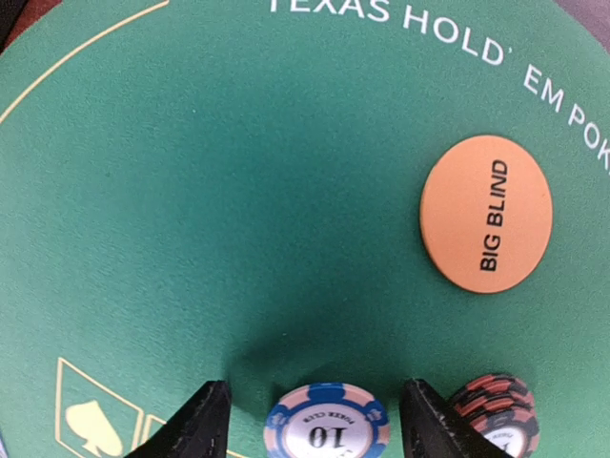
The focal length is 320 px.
1. With y pointing up, when moving the mouse from the blue marker disc at (322, 420) to the orange disc at (486, 212), is the vertical offset negative or positive?
Positive
2. In a mirrored copy of the camera image, which side of the orange disc at (486, 212) would the blue marker disc at (322, 420) appear on: right or left?
Right
3. If someone behind the camera can't find the orange disc at (486, 212), should I say check to the left or right of the blue marker disc at (322, 420)?
Right
4. Pushing a blind up over this picture from the bottom, which disappears first: the orange disc at (486, 212) or the blue marker disc at (322, 420)?
The blue marker disc
